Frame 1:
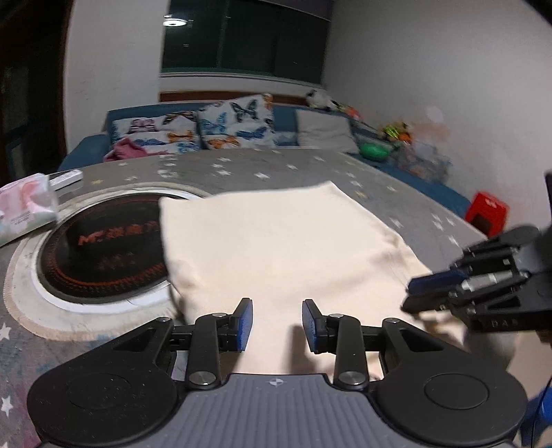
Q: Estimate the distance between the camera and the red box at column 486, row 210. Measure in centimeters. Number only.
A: 133.0
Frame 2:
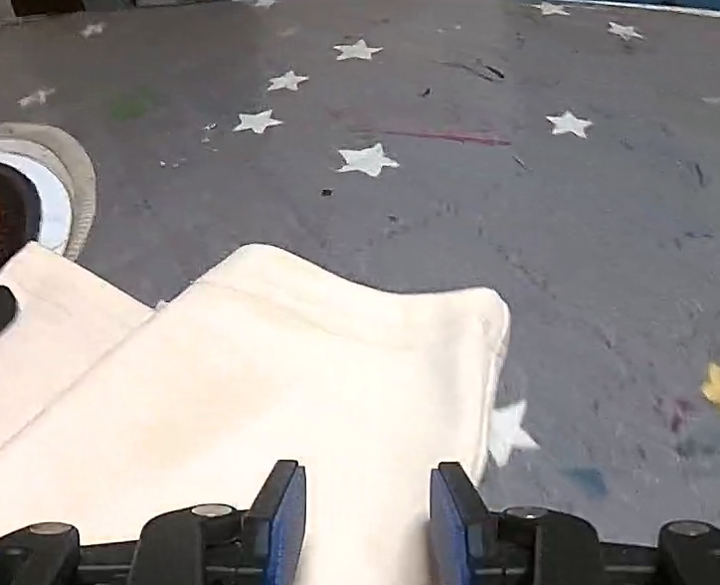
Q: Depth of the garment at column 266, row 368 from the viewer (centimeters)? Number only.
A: 22.5
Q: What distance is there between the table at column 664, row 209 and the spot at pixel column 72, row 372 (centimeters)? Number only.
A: 23.6
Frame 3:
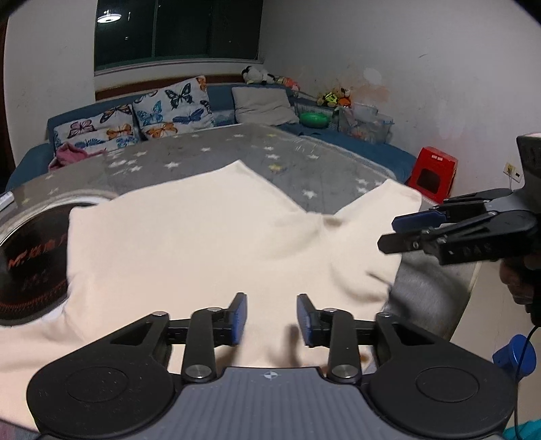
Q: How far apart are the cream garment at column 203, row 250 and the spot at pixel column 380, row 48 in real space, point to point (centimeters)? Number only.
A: 232.8
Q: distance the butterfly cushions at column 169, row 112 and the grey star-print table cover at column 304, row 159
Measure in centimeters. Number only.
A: 156.9
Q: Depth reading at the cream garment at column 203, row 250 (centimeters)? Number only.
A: 24.0
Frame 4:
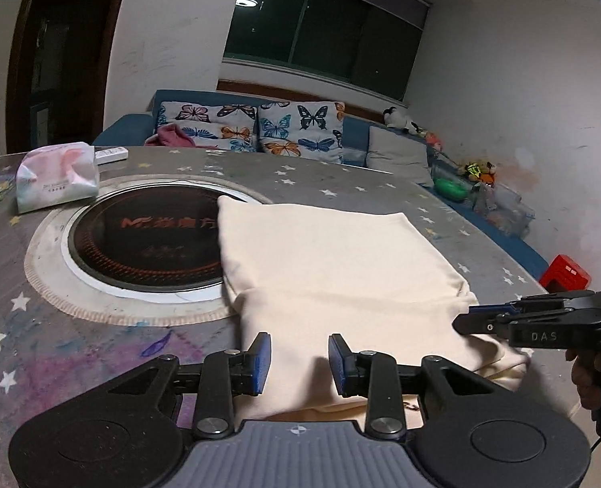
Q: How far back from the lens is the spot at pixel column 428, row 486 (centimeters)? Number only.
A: 3.7
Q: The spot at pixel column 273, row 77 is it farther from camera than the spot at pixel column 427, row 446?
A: Yep
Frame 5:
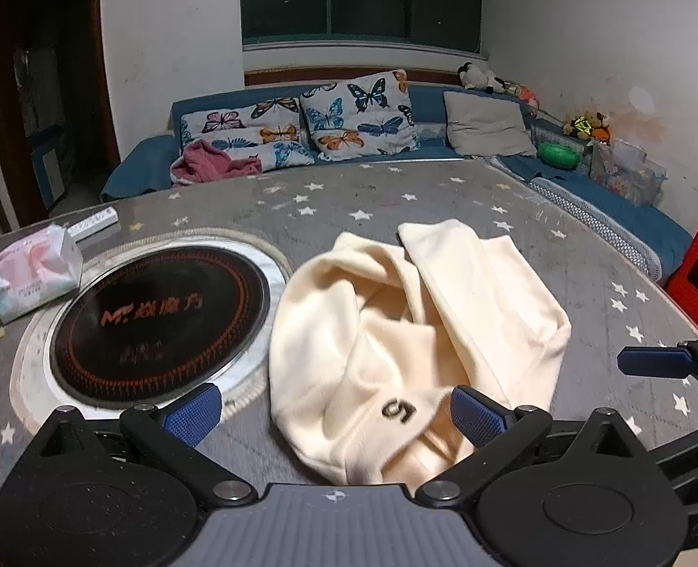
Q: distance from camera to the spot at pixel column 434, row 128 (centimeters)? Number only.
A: 200.9
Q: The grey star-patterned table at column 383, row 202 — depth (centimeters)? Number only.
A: 50.3
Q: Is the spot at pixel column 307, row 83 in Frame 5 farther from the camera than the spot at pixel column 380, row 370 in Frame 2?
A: Yep
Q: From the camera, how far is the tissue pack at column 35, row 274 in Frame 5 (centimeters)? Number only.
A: 28.7
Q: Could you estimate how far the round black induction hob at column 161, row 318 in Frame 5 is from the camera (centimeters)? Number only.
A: 30.6
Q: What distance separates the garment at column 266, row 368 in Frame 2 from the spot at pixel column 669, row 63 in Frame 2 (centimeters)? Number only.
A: 30.0
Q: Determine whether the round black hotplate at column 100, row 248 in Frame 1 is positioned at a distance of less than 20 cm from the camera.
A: Nope
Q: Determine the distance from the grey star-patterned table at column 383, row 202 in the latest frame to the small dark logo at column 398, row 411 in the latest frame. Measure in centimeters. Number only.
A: 36.7
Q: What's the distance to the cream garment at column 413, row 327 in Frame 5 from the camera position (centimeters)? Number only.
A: 24.8
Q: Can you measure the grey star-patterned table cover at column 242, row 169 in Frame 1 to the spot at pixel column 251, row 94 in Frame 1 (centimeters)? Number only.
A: 229.9
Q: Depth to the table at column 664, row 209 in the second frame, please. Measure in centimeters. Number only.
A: 28.4
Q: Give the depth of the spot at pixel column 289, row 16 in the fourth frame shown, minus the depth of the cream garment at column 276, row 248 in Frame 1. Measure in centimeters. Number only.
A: 190.3
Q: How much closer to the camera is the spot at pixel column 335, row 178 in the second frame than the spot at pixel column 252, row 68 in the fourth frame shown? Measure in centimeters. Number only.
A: 184.4
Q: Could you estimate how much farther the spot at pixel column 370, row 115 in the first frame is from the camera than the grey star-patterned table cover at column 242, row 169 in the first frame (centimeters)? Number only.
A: 187.5
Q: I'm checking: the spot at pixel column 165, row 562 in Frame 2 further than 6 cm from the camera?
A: Yep
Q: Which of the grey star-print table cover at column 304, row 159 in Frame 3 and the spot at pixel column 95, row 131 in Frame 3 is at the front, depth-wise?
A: grey star-print table cover at column 304, row 159 in Frame 3
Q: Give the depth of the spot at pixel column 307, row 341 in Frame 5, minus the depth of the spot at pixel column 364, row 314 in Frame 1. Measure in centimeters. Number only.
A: 3.7
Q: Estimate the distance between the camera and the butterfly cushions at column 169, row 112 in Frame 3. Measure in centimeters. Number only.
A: 157.6
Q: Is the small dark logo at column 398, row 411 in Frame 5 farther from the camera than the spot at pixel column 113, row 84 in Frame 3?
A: Nope
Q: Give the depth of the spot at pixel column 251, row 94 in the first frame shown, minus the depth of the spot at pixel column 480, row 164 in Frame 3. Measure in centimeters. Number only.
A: 96.3
